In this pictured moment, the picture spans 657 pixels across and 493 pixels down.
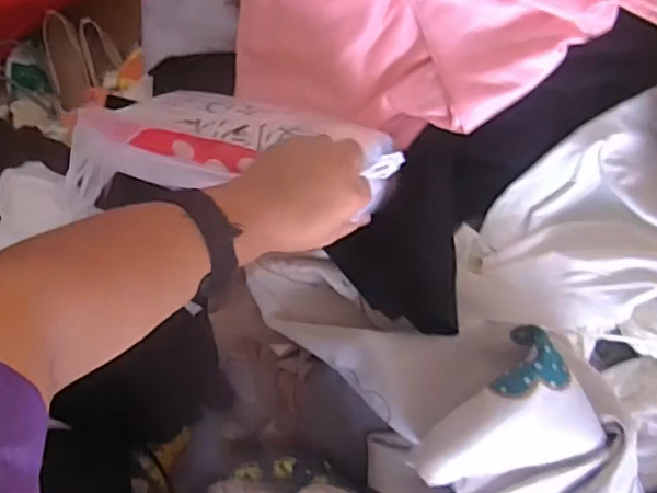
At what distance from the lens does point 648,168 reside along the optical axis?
1.783 feet

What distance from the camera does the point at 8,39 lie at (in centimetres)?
101.9

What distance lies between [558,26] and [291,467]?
1.534 ft

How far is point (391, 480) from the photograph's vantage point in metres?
0.630

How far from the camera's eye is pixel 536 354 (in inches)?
20.02

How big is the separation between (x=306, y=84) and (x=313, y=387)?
30.0cm

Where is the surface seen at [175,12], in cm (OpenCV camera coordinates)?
(-16.9, -25.3, 67.9)

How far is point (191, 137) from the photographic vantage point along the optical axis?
509 mm

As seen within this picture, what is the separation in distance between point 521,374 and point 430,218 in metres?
0.147

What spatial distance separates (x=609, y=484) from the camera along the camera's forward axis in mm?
528

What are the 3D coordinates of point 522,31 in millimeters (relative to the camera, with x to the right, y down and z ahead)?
(160, -181, 557)

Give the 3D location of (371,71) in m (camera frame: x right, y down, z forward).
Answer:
(0.036, -0.160, 0.592)

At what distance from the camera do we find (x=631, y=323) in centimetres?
61.0

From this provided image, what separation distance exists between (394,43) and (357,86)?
0.049 m

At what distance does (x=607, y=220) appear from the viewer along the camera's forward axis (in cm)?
57.1

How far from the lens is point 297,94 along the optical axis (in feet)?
2.011
